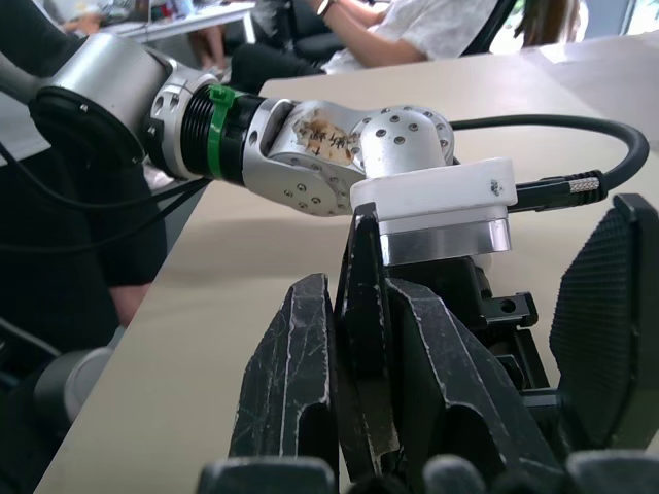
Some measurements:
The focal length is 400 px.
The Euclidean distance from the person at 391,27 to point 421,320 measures 123.2 cm.
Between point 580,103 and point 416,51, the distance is 68.1 cm.
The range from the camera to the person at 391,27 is 112.0 cm.
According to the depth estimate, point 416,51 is 102.6 cm from the camera.
